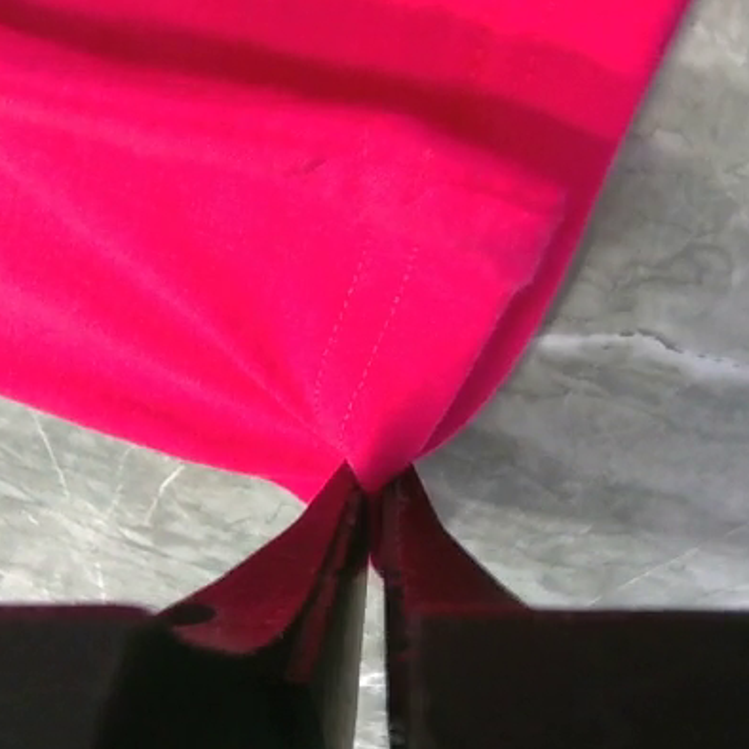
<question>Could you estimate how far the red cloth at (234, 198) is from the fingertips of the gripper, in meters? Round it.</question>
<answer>0.06 meters</answer>
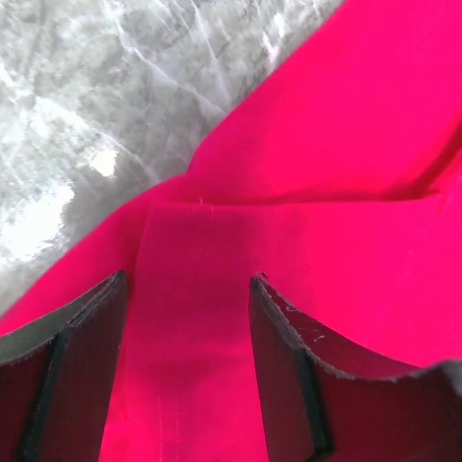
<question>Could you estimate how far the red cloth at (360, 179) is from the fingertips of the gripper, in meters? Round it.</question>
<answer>0.08 meters</answer>
